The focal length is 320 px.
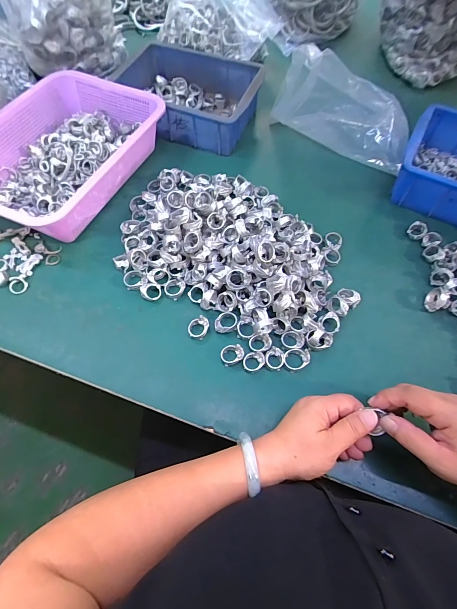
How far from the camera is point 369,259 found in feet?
1.525

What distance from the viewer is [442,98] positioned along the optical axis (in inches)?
24.20

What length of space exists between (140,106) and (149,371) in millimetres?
436

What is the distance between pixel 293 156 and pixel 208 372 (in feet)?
1.364

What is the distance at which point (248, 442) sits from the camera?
0.971 ft

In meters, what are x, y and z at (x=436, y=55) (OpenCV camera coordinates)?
(0.394, -0.473, 0.600)

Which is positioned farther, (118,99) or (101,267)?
(118,99)

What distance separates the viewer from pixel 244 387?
37.8 centimetres

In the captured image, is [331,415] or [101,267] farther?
[101,267]

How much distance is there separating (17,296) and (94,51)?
46.6 cm

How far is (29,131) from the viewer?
0.528 metres

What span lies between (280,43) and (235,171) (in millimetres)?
391

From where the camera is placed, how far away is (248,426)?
359 millimetres

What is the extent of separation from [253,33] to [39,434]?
122.4cm

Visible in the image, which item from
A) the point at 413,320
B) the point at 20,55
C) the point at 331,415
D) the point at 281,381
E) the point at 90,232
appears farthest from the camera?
the point at 20,55

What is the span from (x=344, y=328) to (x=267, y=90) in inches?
21.54

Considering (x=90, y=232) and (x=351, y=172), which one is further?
(x=351, y=172)

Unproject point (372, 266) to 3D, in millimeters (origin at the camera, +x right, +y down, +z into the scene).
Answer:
(209, -55, 460)

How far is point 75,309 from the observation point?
0.418 metres

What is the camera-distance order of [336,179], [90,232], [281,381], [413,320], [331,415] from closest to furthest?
[331,415]
[281,381]
[413,320]
[90,232]
[336,179]

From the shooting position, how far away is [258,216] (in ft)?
1.479

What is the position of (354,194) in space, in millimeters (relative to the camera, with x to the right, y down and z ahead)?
(208, -182, 524)

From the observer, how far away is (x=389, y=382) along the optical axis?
38.3 centimetres
